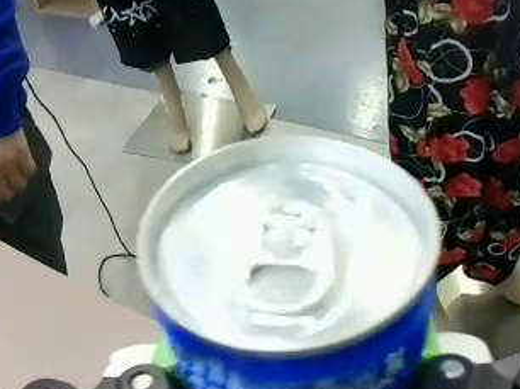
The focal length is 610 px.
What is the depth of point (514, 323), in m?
1.170
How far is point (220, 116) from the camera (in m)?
1.878
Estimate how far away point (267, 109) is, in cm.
187.3
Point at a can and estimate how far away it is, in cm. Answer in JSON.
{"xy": [291, 250], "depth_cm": 9.8}
